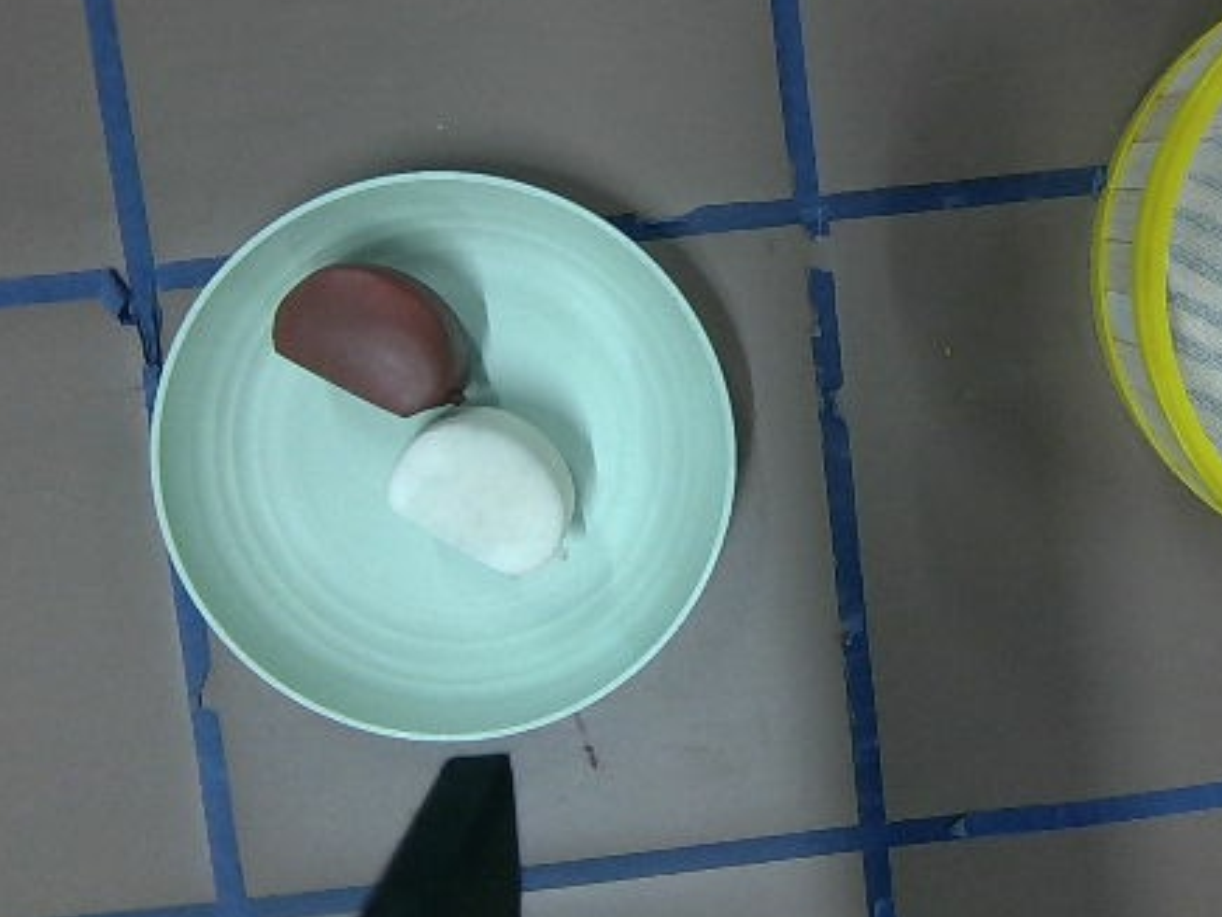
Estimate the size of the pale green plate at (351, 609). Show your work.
Actual span ≈ 20.1 cm
Edges: (152, 457), (732, 457)
Apparent span = 732 - 152 = 580 px
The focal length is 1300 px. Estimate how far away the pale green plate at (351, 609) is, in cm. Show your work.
Distance from the camera = focal length · actual span / apparent span = 1300 · 20.1 / 580 = 45.1 cm
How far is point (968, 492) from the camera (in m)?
0.491
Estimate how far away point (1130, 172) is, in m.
0.456
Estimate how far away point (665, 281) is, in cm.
45.1
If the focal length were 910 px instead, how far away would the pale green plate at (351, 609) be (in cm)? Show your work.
Distance from the camera = focal length · actual span / apparent span = 910 · 20.1 / 580 = 31.5 cm
